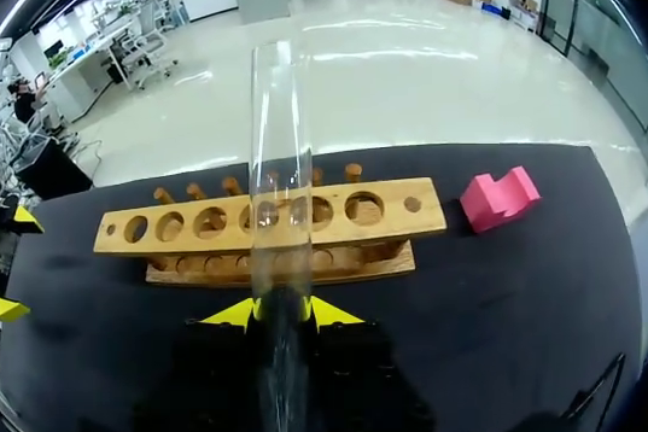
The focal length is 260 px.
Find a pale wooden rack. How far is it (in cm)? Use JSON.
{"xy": [366, 221], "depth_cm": 14.2}
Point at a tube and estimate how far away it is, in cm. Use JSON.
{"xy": [279, 168], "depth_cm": 9.7}
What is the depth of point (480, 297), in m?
0.16
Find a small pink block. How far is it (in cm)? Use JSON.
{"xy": [491, 203], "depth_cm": 16.9}
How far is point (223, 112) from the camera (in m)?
1.72
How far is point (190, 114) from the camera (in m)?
1.79
